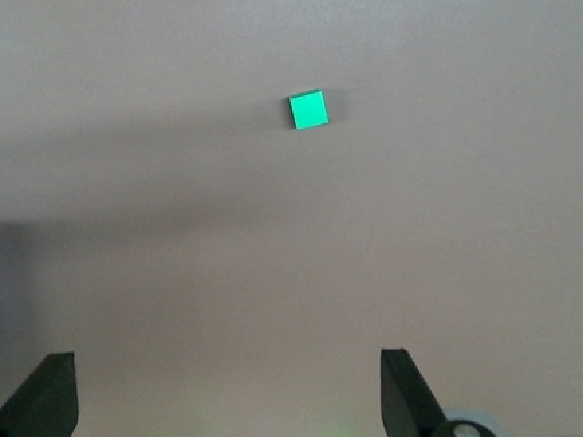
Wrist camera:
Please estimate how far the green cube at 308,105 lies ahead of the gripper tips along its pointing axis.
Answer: Approx. 0.408 m
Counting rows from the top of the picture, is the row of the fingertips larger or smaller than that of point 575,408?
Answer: Smaller
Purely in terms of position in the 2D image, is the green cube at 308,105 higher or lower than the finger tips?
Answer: Higher
